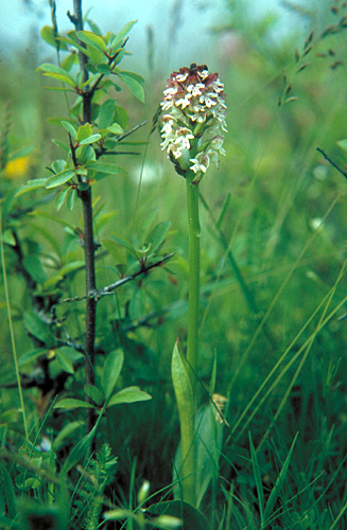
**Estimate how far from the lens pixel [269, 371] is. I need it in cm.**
Roughly 32.0 cm.

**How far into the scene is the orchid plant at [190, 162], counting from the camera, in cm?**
About 23.6 cm.

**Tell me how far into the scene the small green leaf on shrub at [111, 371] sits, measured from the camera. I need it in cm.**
26.0 cm.

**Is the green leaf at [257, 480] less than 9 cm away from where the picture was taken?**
no

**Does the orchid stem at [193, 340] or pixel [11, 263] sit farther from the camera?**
Pixel [11, 263], by depth.

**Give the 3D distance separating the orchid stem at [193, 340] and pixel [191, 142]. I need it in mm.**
Estimated: 74 mm.

